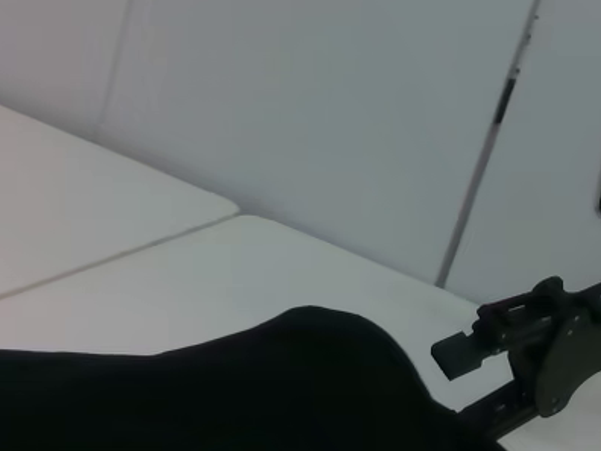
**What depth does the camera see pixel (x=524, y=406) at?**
51.2 cm

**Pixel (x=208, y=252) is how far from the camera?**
76.5 cm

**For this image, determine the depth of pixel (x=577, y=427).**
64.2 cm

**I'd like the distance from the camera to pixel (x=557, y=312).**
47.9 cm

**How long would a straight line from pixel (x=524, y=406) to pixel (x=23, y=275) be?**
33.3 cm

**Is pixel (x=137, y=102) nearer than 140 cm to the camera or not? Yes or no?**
yes

